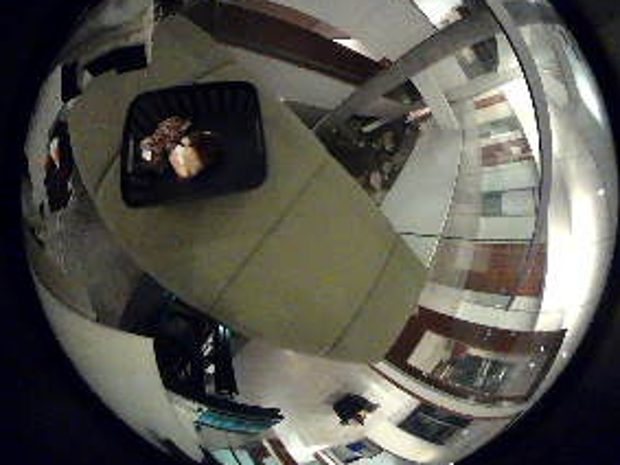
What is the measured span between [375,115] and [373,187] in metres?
3.013

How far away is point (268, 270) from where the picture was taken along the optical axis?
564 millimetres

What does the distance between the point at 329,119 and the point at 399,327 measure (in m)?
6.218

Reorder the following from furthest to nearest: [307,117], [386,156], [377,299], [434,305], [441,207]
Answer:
[386,156]
[307,117]
[441,207]
[434,305]
[377,299]

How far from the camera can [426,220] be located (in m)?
2.441

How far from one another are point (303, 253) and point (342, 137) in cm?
604.4

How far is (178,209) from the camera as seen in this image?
0.408 metres

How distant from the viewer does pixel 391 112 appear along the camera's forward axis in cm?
490.3

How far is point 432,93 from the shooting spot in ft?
8.081

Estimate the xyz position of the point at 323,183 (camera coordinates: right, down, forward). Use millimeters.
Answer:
(51, -190, 612)

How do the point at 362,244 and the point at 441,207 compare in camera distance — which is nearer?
the point at 362,244

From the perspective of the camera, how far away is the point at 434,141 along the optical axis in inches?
133.50

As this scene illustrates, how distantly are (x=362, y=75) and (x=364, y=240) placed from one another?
5448mm

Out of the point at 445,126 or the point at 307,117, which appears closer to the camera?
the point at 445,126

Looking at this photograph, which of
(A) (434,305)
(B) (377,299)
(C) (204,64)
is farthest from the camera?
(A) (434,305)

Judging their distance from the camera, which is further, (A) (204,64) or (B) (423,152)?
(B) (423,152)

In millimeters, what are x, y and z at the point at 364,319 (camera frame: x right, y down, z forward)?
(274, 460, 795)

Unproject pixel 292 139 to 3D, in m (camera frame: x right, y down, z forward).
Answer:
(-0.068, -0.339, 0.536)

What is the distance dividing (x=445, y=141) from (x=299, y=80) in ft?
14.649

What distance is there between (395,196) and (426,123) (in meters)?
3.925

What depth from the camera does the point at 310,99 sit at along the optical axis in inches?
160.72

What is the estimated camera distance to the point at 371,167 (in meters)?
5.985

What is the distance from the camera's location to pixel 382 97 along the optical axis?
4101 mm
